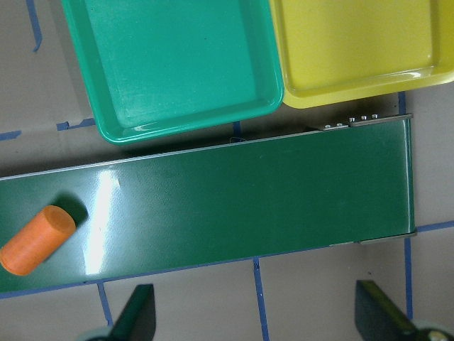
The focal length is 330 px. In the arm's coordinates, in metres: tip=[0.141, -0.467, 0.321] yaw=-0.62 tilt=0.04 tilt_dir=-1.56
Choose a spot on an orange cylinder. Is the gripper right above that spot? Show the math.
Orange cylinder: pixel (52, 225)
Where the gripper would land: (234, 188)
Gap right in the picture ≈ -0.218 m
Gap up in the picture ≈ -0.037 m
Picture right, in the arm's axes = (cos(yaw), sin(yaw)) = (cos(-0.62), sin(-0.62)) = (0.814, -0.581)
Picture up, in the arm's axes = (-sin(yaw), cos(yaw)) = (0.581, 0.814)
Move = gap right × picture right + gap up × picture up = -0.218 × (0.814, -0.581) + (-0.037) × (0.581, 0.814) = (-0.199, 0.097) m
Target = tip + move = (0.141, -0.467) + (-0.199, 0.097) = (-0.058, -0.370) m
Length of the move = √((-0.199)² + 0.097²) = 0.221 m
Lined up (within 0.02 m)? 0.221 ≥ 0.02, so no
